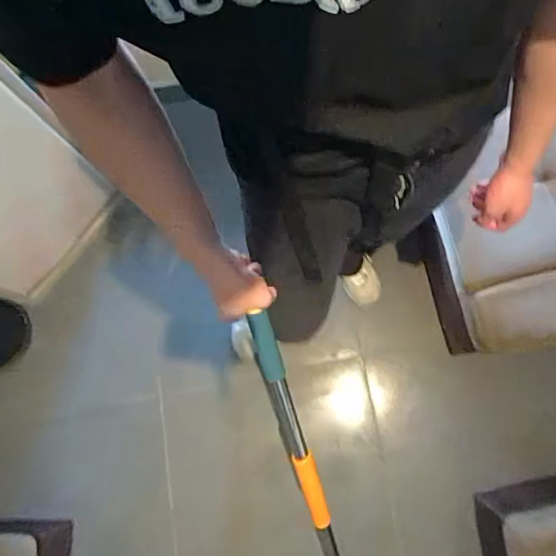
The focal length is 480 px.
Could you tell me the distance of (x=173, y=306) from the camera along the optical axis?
156.6 cm

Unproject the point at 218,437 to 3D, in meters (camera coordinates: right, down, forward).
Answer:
(-0.169, 0.485, 1.549)

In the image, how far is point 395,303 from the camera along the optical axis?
1461 mm

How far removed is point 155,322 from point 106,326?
13.4 cm

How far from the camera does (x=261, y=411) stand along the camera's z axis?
1.617m

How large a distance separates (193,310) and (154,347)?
0.163 m

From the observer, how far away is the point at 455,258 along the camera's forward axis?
105.9cm

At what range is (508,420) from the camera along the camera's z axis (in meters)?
1.321

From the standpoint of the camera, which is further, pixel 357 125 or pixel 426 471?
pixel 426 471

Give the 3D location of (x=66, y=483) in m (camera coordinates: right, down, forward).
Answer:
(-0.536, 0.528, 1.365)

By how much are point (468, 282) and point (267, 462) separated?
3.033ft

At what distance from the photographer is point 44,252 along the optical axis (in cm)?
141.1

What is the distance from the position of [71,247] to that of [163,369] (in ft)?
1.475

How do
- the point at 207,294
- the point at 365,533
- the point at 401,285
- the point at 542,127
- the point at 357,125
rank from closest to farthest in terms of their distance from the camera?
the point at 357,125, the point at 542,127, the point at 365,533, the point at 401,285, the point at 207,294

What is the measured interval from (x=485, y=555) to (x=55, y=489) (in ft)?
3.682

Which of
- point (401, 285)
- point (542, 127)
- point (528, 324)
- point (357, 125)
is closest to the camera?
point (357, 125)

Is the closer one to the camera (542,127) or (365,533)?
(542,127)

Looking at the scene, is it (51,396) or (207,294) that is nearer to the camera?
(51,396)

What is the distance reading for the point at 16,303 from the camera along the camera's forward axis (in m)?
1.431

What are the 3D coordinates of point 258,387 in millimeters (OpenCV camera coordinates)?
(-53, 356, 1635)

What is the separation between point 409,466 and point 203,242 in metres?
1.071

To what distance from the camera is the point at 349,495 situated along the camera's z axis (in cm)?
130.4

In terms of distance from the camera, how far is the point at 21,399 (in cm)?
147.1
